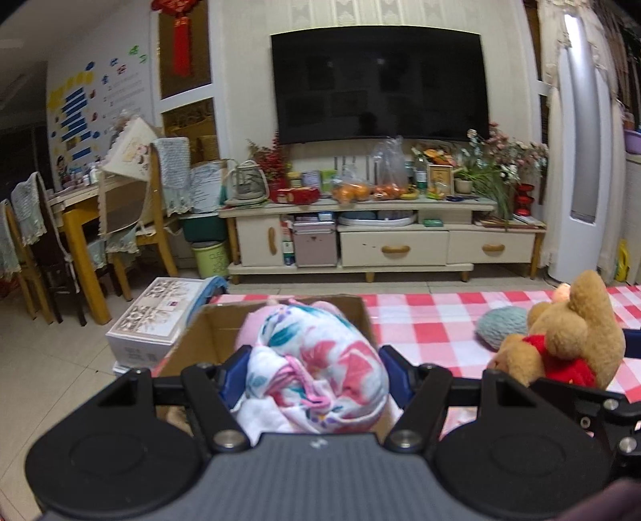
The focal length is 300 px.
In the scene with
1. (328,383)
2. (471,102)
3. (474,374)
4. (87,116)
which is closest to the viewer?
(328,383)

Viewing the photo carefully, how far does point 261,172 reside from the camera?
1435mm

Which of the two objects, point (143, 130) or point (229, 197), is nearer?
point (143, 130)

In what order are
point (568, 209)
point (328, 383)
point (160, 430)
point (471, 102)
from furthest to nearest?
point (471, 102), point (568, 209), point (328, 383), point (160, 430)

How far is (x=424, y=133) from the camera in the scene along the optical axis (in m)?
1.332

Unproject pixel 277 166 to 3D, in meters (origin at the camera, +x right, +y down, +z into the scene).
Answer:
(-0.217, -0.600, 1.480)

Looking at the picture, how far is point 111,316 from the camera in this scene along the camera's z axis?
134.4 cm

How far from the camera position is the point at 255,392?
0.356ft

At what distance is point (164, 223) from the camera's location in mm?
1401

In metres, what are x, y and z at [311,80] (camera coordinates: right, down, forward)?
(-0.038, -1.024, 1.283)

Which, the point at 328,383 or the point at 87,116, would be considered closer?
the point at 328,383

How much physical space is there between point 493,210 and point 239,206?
127.8cm

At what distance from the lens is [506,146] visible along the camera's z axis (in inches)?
49.61

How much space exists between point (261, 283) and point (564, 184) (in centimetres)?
167.7

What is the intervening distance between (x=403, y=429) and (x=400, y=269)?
1391 mm

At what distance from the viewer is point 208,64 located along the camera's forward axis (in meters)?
1.308

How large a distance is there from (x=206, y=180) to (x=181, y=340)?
1.507m

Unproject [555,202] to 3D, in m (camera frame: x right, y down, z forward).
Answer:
(1.195, -0.399, 1.122)

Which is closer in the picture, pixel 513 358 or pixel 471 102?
pixel 513 358

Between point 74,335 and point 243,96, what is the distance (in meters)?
1.611

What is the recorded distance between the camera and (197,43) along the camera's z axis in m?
1.241

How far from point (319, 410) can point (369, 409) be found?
0.062ft

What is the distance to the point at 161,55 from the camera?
127.4 centimetres
